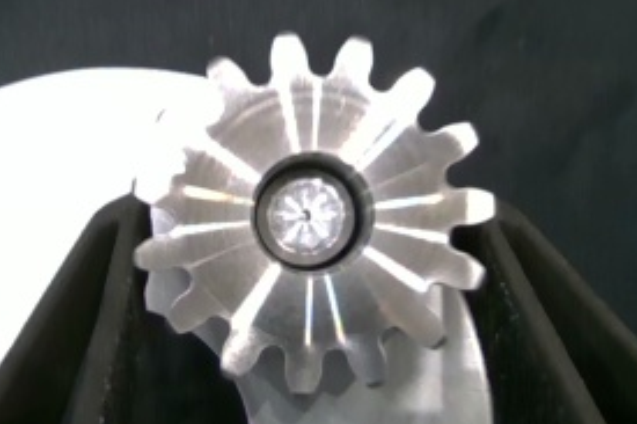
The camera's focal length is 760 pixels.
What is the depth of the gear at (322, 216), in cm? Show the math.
Actual size ≈ 4.1 cm
Edges: (186, 163), (481, 280)
Apparent size = √((481 − 186)² + (280 − 163)²) = 317 px
Depth = focal length × actual size ÷ apparent size = 760 × 4.1 ÷ 317 = 9.8 cm
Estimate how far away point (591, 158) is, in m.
0.138
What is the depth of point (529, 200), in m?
0.139
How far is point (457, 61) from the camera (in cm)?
14.0
